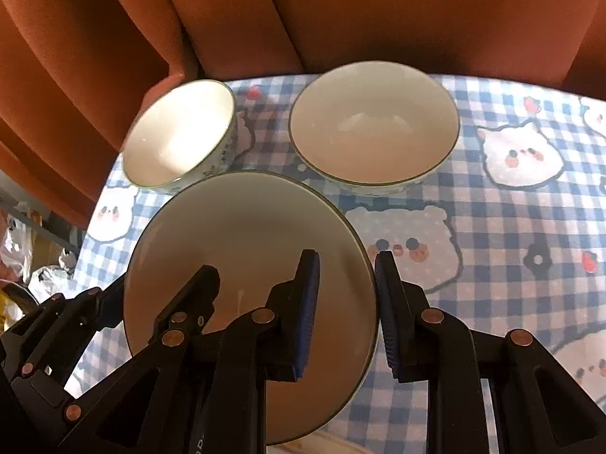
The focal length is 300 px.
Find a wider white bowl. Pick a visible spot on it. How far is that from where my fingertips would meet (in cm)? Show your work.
Where the fingertips would meet: pixel (347, 267), depth ≈ 12.9 cm
Wider white bowl: pixel (374, 126), depth ≈ 25.6 cm
Ahead = object depth − fingertip depth = 25.6 − 12.9 = 12.7 cm
Right of the fingertips ≈ 2.5 cm
Down from the fingertips ≈ -8.9 cm
Total distance = √(ahead² + right² + down²) = √(12.7² + 2.5² + (-8.9)²) = 15.7 cm
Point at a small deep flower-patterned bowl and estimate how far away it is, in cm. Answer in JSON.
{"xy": [180, 136], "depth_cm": 27.6}
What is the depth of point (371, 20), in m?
0.272
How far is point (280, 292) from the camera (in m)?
0.094
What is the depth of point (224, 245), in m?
0.144
